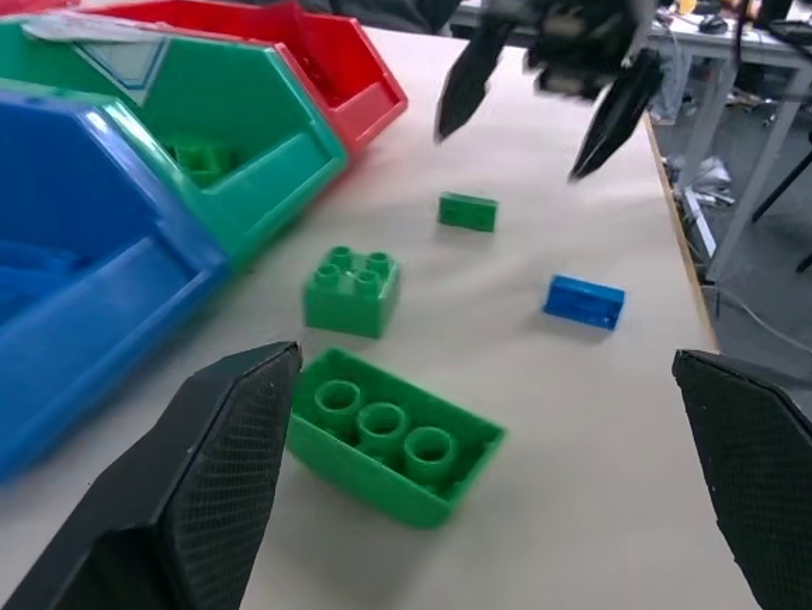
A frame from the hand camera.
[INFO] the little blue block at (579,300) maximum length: 31 mm
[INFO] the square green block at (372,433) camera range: 149 mm
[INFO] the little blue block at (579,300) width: 17 mm
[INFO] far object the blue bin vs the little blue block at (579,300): the little blue block
